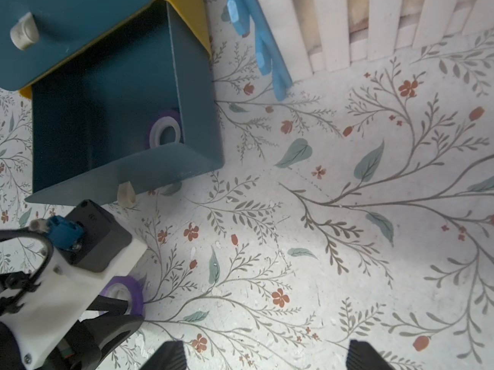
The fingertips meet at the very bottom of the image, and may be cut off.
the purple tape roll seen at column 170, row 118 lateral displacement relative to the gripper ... Left by 10.1 cm
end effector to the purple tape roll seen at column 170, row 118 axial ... 21.4 cm
